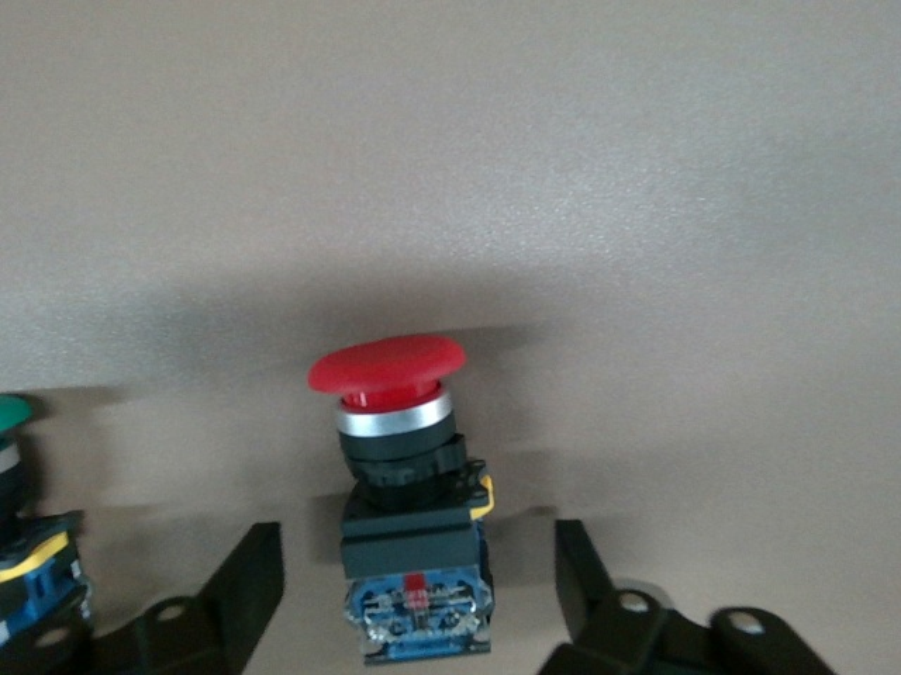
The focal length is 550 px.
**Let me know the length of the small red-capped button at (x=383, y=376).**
37 mm

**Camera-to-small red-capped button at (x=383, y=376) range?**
130 mm

